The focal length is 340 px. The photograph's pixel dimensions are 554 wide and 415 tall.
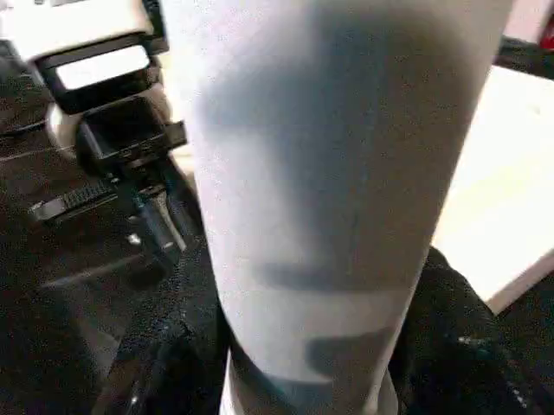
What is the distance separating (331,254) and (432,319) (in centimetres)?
2.9

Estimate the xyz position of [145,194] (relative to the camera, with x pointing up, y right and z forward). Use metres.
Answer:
(0.010, -0.083, 0.215)

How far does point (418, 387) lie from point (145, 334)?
53 mm

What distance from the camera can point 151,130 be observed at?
210 millimetres

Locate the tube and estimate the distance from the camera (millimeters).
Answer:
[330, 172], 47 millimeters

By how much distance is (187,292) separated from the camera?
7.1cm

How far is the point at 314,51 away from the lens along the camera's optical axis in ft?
0.13

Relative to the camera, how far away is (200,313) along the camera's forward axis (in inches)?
2.66

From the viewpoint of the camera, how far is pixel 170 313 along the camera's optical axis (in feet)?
0.22

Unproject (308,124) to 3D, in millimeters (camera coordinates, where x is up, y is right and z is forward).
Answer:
(11, 4, 44)

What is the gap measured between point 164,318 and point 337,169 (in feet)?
0.14

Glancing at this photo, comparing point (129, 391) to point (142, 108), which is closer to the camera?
point (129, 391)

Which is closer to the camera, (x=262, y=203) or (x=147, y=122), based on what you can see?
(x=262, y=203)

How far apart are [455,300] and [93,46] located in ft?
0.66

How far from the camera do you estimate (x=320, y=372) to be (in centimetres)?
7.0

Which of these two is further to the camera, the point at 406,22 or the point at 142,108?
the point at 142,108

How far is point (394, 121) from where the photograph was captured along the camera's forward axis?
0.143 feet

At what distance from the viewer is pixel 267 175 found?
0.158 feet
